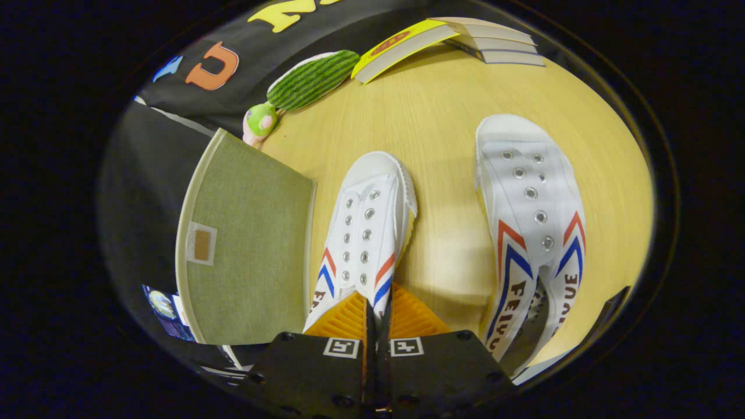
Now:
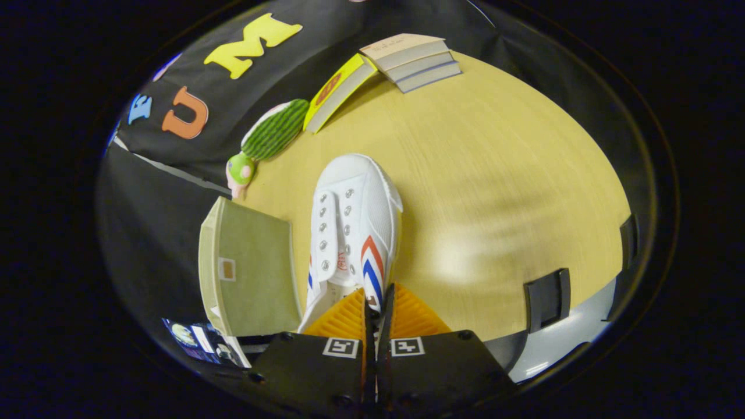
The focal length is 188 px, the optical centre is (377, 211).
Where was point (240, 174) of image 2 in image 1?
[258, 124]
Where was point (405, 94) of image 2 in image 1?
[486, 64]
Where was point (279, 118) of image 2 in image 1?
[322, 63]
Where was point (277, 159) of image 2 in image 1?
[308, 109]
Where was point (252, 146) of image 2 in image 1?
[281, 91]
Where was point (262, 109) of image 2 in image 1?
[300, 61]
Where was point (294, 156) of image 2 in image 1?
[333, 105]
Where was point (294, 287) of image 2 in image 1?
[305, 275]
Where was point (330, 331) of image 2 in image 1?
on the gripper
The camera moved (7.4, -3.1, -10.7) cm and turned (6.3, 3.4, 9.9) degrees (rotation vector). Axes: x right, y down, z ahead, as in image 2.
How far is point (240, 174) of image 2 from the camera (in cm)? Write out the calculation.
Same point in image 1: (258, 124)
Lens distortion: too large to triangulate
Estimated depth ≈ 55.7 cm
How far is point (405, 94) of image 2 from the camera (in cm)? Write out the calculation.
Same point in image 1: (486, 64)
Lens distortion: too large to triangulate
Estimated depth ≈ 35.4 cm
